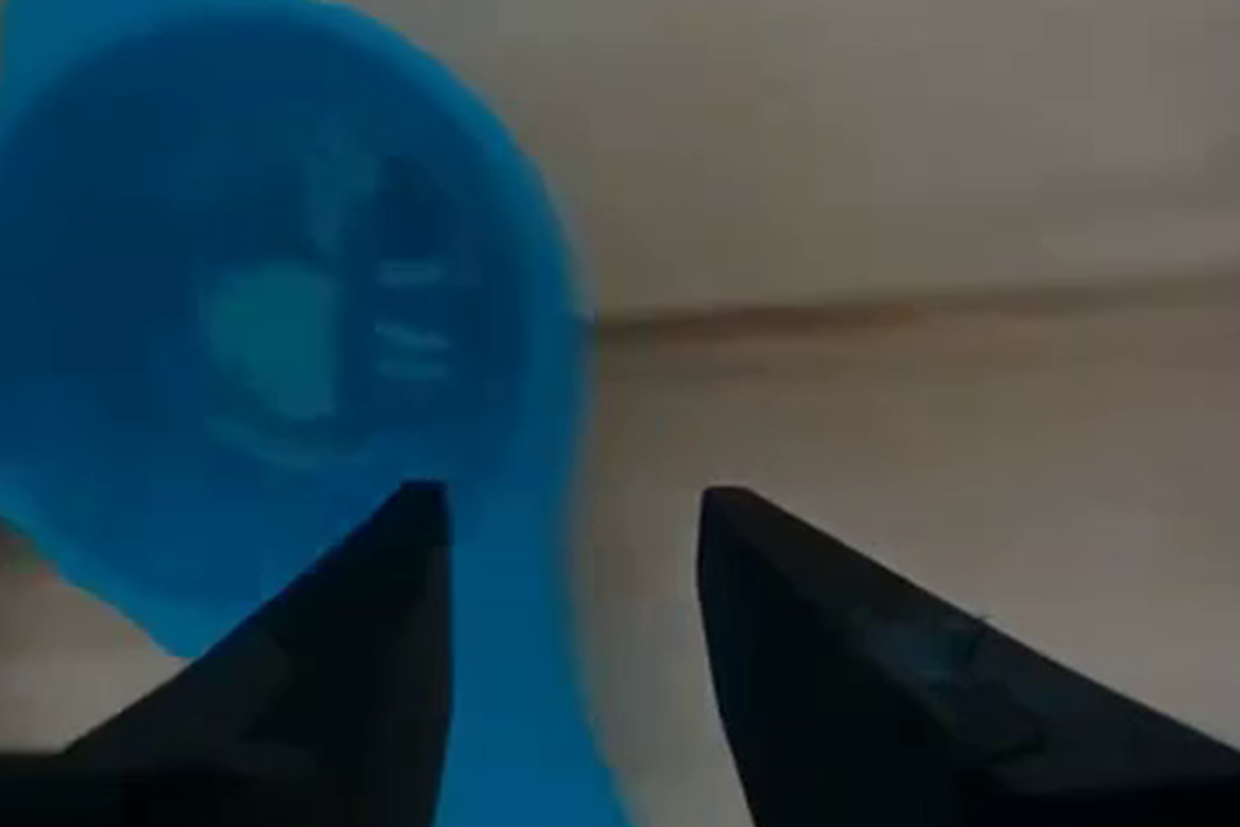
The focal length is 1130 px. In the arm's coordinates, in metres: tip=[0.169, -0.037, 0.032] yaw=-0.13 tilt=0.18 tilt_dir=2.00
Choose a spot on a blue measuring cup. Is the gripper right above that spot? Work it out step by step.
Blue measuring cup: at (255, 331)
Spot straight below the gripper: (599, 411)
Error right in the picture: about -0.045 m
Error up in the picture: about 0.013 m
Picture right, in the arm's axes = (cos(yaw), sin(yaw)) = (cos(-0.13), sin(-0.13)) = (0.992, -0.130)
Picture up, in the arm's axes = (-sin(yaw), cos(yaw)) = (0.130, 0.992)
Move = error right * picture right + error up * picture up = -0.045 * (0.992, -0.130) + 0.013 * (0.130, 0.992) = (-0.043, 0.019) m
Goal = tip + move = (0.169, -0.037) + (-0.043, 0.019) = (0.126, -0.018) m
Length of the move = sqrt((-0.043)^2 + 0.019^2) = 0.047 m
Lined up (within 0.02 m)? 0.047 >= 0.02, so no
